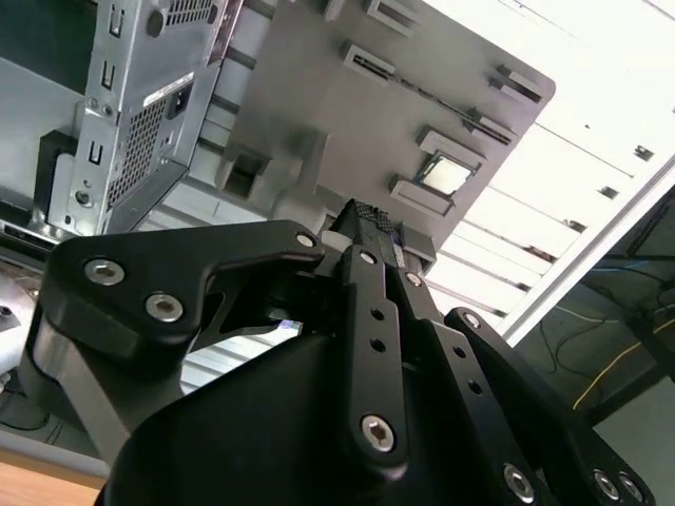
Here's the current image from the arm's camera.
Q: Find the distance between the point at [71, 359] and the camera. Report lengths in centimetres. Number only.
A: 7.0
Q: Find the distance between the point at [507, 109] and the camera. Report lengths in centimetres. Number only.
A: 33.2
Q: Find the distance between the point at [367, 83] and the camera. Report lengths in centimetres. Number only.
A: 32.7
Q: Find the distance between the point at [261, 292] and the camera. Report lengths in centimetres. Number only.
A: 10.7
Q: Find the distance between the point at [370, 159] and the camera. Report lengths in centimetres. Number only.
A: 35.9
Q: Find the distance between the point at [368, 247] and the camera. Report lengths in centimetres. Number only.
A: 13.9
